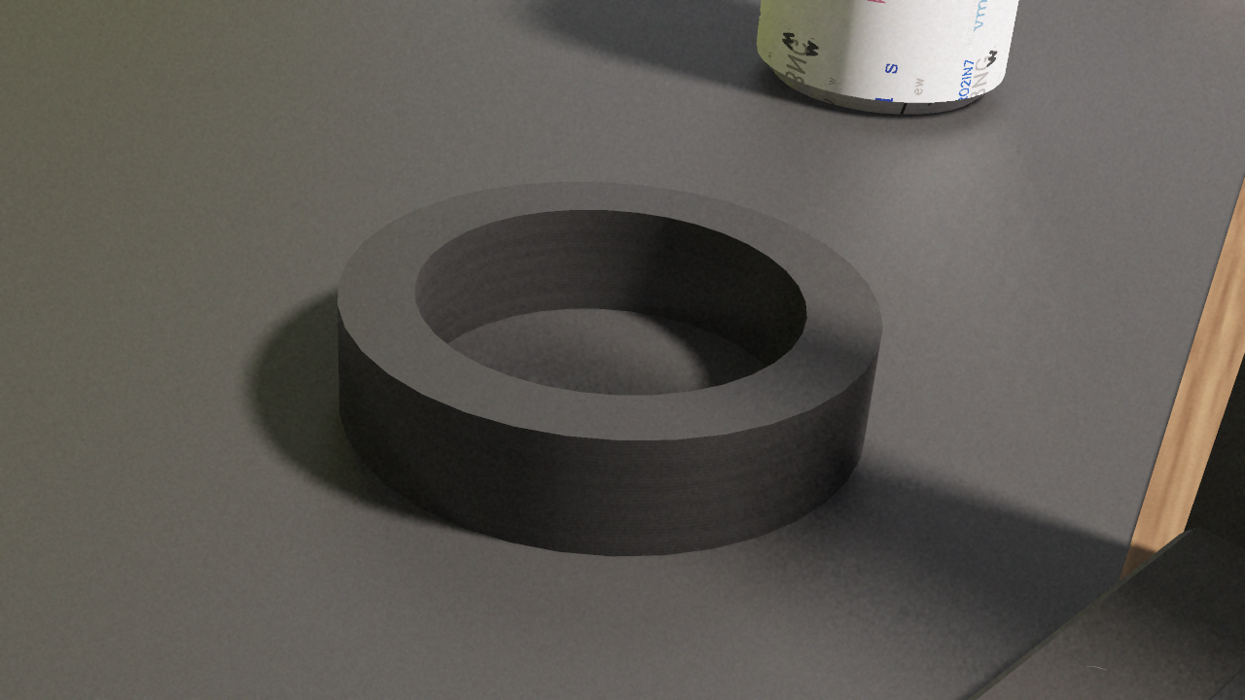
- If I'm looking through this camera, how far away is the point at (1110, 445)?
- 0.337 metres
- How far into the scene is the point at (330, 186), counting from the camera?
- 0.419 metres
- What distance separates the point at (330, 186) from the point at (905, 443)?
- 0.165 metres
- Now find how far the point at (1110, 445) is from the point at (172, 290).
- 0.200 metres
- Which one is closer up, the point at (470, 278) or the point at (952, 54)?
- the point at (470, 278)
- What distance separates the point at (1205, 581) from the camera?
- 0.278 metres
- Estimate the distance between the camera and the point at (905, 443).
- 0.333 metres
